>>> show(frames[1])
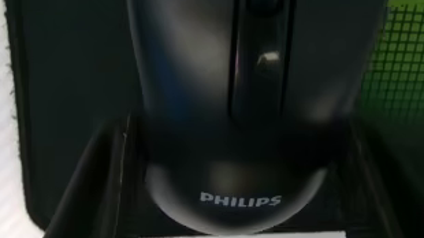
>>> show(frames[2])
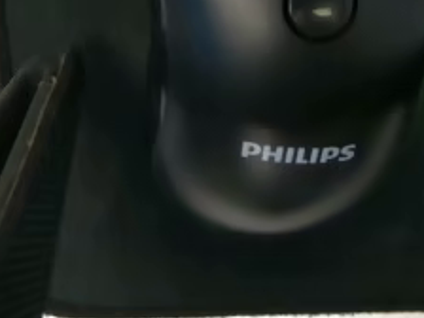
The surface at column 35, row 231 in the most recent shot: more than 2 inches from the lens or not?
Yes
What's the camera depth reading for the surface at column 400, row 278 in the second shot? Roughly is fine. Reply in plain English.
Approximately 7 inches.
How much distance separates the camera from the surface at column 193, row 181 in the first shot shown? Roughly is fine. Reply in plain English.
4 inches, roughly.
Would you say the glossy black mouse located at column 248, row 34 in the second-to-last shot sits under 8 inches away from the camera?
Yes
